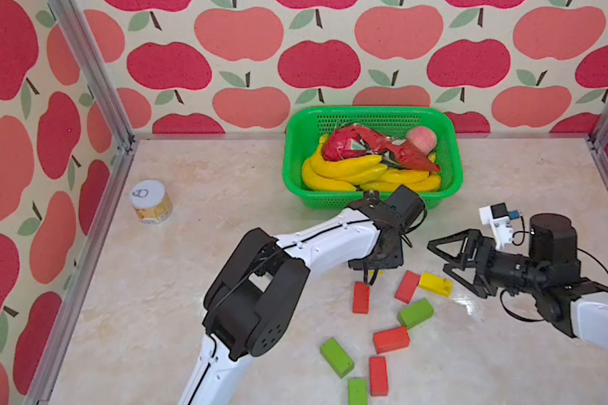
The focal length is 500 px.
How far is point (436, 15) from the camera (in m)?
1.038
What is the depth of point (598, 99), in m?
1.194
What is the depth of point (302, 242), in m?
0.625
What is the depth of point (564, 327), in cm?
67.0
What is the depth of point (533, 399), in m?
0.845
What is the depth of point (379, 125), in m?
1.183
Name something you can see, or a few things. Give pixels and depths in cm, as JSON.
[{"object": "pink peach toy", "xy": [424, 137], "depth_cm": 113.8}, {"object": "red snack packet", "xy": [344, 142], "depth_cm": 110.4}, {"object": "green block", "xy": [333, 352], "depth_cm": 87.9}, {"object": "red block", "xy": [378, 365], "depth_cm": 86.3}, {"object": "green block", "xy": [358, 400], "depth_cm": 82.6}]
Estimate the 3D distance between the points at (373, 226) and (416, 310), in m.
0.287
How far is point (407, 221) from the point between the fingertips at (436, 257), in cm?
9.1
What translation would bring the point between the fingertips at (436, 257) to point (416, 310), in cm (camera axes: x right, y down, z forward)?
-2.5, 10.8, 6.4
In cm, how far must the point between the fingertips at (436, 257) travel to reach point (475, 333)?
17.8
